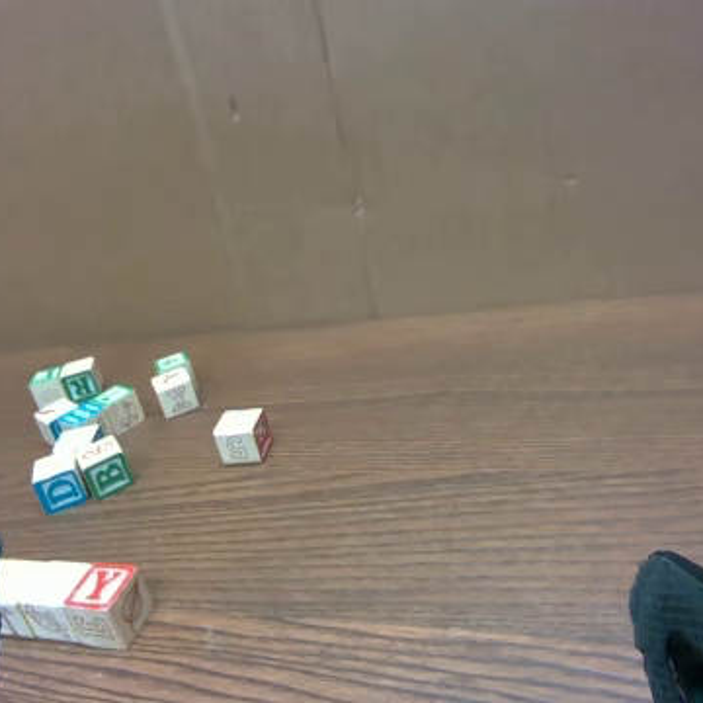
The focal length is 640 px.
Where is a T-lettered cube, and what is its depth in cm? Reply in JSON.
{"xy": [243, 430], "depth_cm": 45.4}
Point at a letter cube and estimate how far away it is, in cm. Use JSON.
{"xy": [98, 459], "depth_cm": 45.8}
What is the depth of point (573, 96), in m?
0.514
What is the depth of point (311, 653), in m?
0.307
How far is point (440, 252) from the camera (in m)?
0.604
